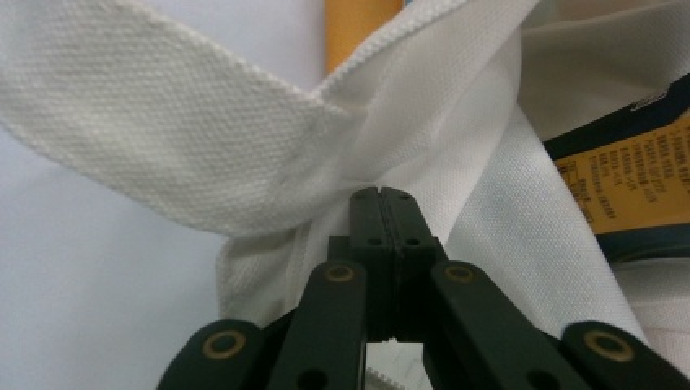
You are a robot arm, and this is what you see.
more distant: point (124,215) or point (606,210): Point (124,215).
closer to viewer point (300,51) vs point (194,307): Point (194,307).
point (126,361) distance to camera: 11 cm.
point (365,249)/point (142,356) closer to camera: Point (365,249).
